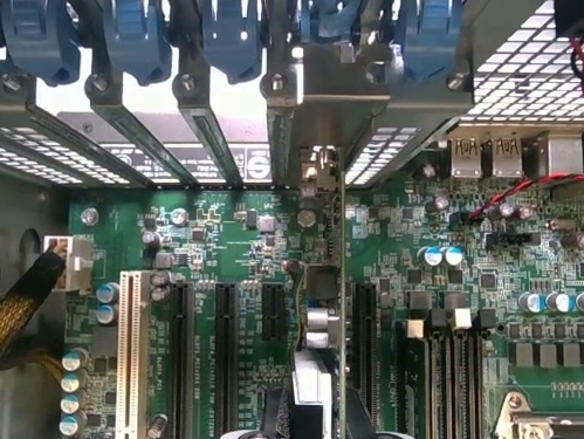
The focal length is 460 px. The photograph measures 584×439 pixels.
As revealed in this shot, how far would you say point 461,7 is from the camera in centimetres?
9.3

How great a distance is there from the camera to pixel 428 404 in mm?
199

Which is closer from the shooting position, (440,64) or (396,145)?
(440,64)

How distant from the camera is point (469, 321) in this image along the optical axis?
0.631 ft

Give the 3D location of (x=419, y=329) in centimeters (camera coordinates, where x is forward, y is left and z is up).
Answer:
(19.0, -5.2, -4.5)

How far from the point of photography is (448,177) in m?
0.205

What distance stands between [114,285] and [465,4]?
0.571ft

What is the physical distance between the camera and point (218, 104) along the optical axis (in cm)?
11.1

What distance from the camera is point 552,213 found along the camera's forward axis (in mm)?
216

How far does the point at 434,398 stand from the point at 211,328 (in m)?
0.104

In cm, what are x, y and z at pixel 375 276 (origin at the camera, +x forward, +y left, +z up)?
(21.2, -3.8, -2.6)

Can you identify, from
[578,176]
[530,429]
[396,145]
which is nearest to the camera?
[396,145]

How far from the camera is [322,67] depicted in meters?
0.105

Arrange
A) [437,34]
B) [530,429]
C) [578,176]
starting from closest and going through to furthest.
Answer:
[437,34] < [578,176] < [530,429]

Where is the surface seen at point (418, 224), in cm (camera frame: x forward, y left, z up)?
(21.5, -5.8, -0.2)

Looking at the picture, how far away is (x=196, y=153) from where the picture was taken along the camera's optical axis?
160mm

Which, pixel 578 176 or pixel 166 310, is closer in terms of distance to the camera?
pixel 578 176

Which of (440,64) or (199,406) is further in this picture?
(199,406)

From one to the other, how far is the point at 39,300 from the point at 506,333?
0.631ft

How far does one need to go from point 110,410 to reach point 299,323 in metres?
0.093

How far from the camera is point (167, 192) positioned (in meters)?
0.214

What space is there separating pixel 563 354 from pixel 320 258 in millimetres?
115
